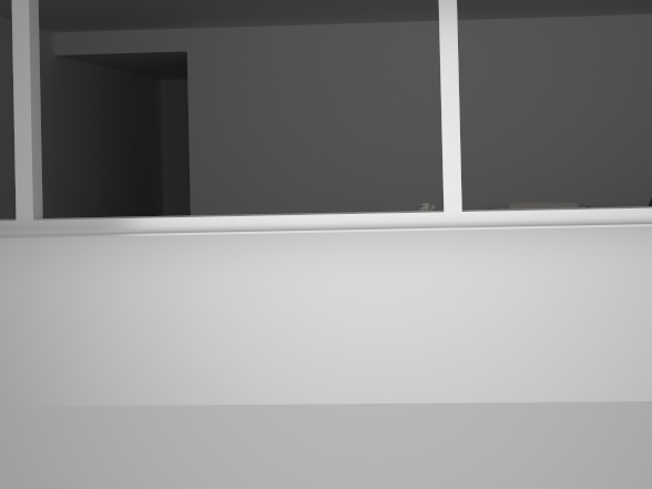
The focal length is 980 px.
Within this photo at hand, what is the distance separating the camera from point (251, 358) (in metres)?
4.82

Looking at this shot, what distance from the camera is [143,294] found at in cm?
484

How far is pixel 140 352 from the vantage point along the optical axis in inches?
192

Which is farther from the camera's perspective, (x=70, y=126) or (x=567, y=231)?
(x=70, y=126)

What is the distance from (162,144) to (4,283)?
31.4 ft

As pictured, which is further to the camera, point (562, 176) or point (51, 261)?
point (562, 176)

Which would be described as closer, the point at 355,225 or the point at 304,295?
the point at 355,225

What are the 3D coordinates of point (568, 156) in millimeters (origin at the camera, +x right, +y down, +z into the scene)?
(2461, -881, 9790)

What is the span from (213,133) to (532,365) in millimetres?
6135

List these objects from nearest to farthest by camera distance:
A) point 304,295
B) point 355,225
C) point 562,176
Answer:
point 355,225 → point 304,295 → point 562,176

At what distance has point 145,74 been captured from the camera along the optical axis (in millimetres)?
13144

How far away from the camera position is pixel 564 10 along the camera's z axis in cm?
918

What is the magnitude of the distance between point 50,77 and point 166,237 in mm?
5966

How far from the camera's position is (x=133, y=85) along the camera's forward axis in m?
12.9

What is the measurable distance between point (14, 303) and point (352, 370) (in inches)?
66.2

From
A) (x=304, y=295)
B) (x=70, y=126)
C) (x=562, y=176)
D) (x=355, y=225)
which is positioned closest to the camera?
(x=355, y=225)

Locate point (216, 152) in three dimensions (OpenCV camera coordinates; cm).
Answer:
(-114, -96, 1017)

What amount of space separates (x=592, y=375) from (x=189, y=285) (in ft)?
6.47

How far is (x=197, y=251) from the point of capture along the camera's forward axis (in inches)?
189

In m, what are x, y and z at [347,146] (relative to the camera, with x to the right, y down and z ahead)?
(0.22, -1.00, 10.03)

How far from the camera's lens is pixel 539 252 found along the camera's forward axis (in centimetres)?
462

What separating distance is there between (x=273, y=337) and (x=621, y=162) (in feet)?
19.9

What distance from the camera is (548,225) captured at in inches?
165
